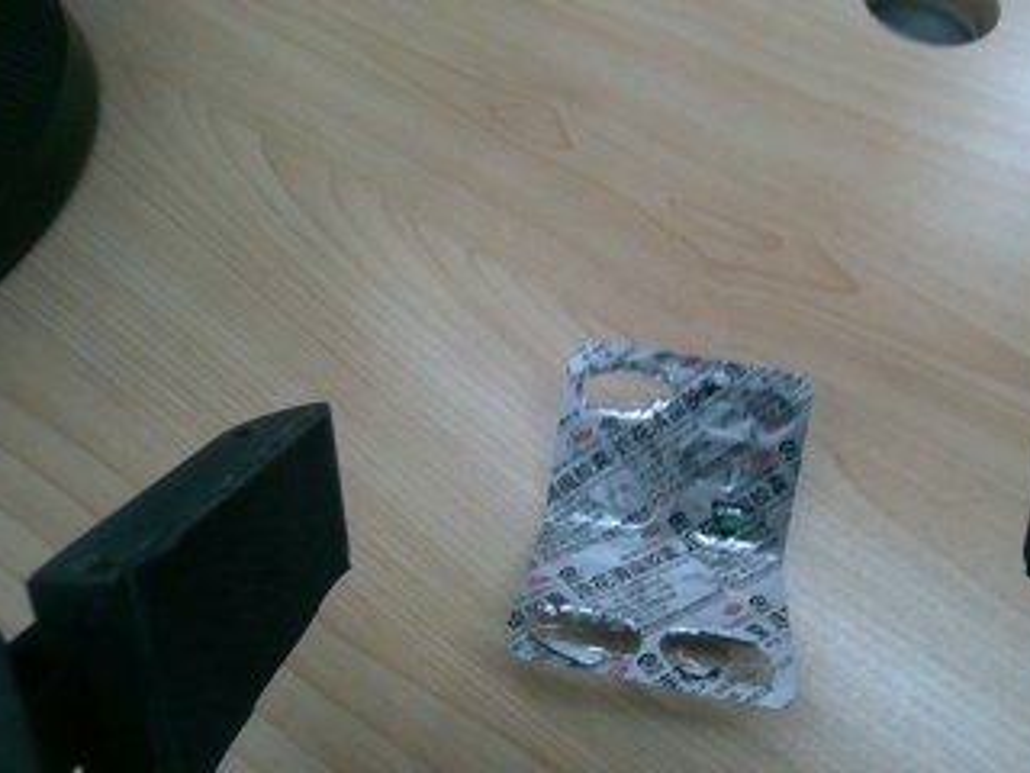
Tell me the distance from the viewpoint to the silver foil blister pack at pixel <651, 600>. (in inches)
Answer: 6 inches.
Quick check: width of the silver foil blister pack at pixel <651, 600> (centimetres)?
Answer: 6 centimetres.
